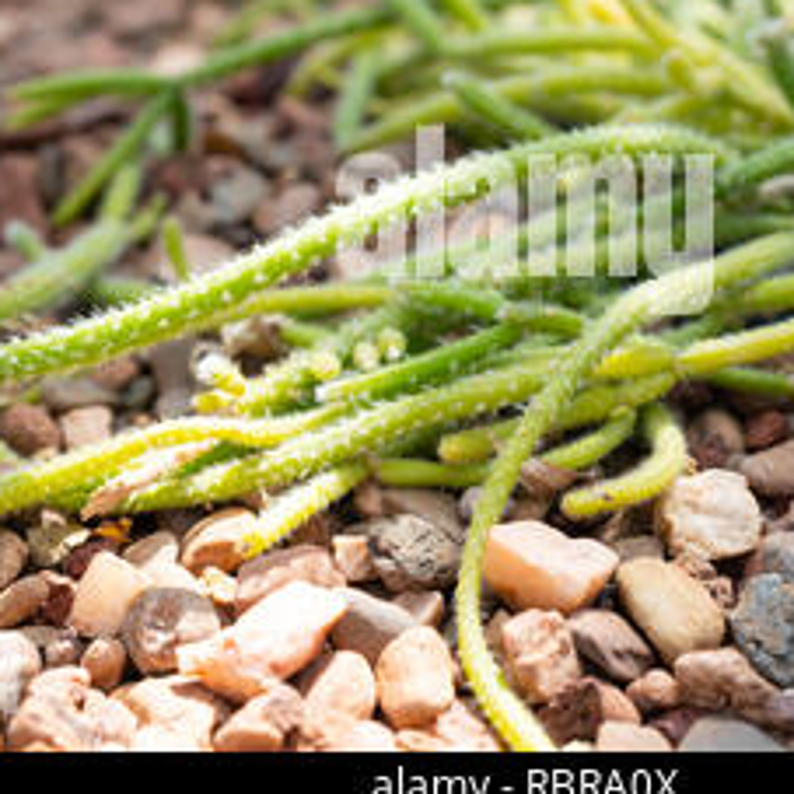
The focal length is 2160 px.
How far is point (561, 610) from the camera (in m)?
0.30
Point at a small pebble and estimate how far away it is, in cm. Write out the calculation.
Pixel: (264, 641)
Endpoints: (183, 673), (341, 599)
Span in the image = √((341 − 183)² + (673 − 599)²) = 174 px
Real span ≈ 2.3 cm
Distance = focal length × real span / span in the image = 2160 × 2.3 / 174 = 28.6 cm
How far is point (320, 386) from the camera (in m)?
0.31
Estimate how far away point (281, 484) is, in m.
0.31
